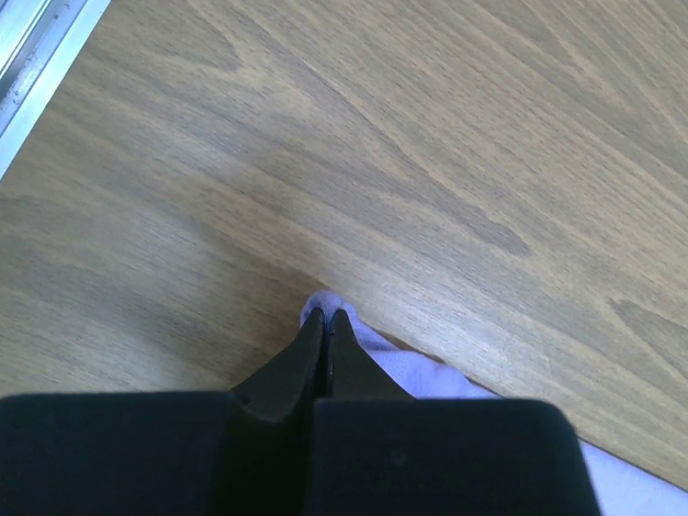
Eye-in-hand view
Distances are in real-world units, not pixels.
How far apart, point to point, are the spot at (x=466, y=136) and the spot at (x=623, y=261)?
around 9.6 centimetres
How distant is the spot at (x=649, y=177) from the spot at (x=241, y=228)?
around 17.9 centimetres
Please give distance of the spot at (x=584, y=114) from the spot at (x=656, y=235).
around 6.8 centimetres
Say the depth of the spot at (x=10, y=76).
around 13.8 centimetres
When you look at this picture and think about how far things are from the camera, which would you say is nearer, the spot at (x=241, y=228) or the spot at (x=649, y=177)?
the spot at (x=241, y=228)
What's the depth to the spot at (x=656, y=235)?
around 19.5 centimetres
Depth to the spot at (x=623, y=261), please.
around 19.3 centimetres
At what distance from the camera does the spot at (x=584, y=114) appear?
around 17.9 centimetres
